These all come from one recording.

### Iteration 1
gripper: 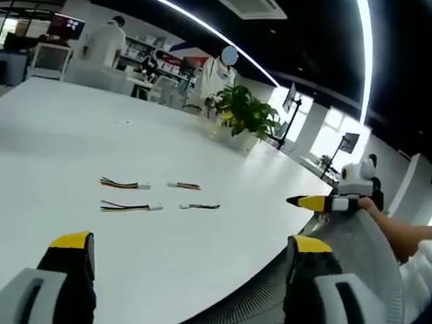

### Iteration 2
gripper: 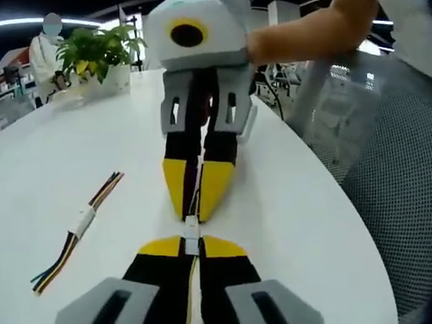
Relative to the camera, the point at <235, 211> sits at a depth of 0.15m.
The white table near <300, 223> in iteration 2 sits 0.14m from the camera.
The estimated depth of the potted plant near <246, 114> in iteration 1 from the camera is 0.89m.
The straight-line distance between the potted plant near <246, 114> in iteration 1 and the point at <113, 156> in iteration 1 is 0.69m.
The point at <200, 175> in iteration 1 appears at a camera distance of 0.47m.
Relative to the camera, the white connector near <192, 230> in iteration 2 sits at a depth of 0.13m.
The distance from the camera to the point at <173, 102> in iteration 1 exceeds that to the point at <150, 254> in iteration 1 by 2.69m.
